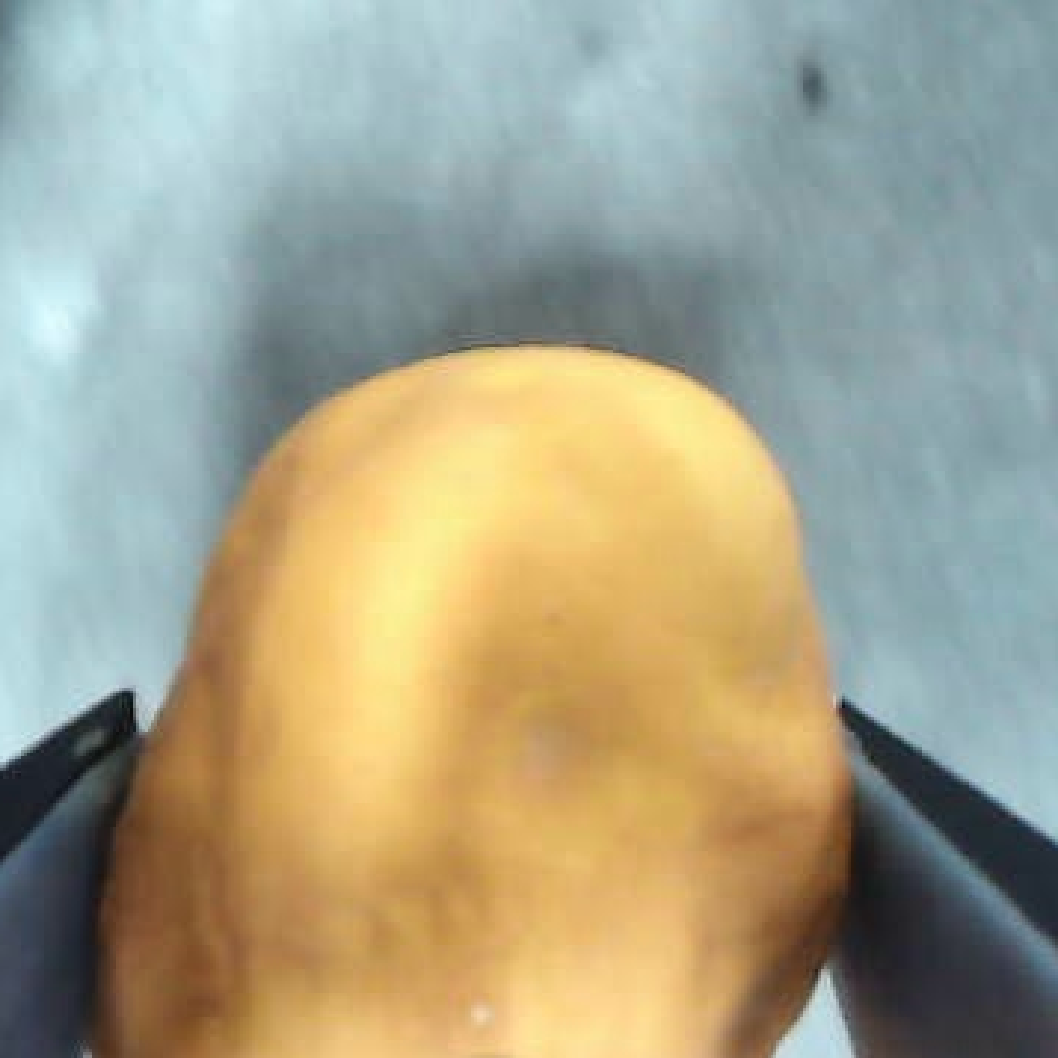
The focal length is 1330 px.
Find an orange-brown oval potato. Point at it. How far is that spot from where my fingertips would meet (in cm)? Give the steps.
Where the fingertips would meet: pixel (469, 725), depth ~ 13.4 cm
Orange-brown oval potato: pixel (490, 795), depth ~ 8.9 cm
Ahead = object depth - fingertip depth = 8.9 - 13.4 = -4.5 cm
Right of the fingertips ~ 0.1 cm
Down from the fingertips ~ -0.4 cm
Straight-line distance = sqrt(ahead**2 + right**2 + down**2) = sqrt((-4.5)**2 + 0.1**2 + (-0.4)**2) = 4.5 cm
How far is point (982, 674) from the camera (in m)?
0.152
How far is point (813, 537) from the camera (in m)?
0.152
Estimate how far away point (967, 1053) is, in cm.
9.6
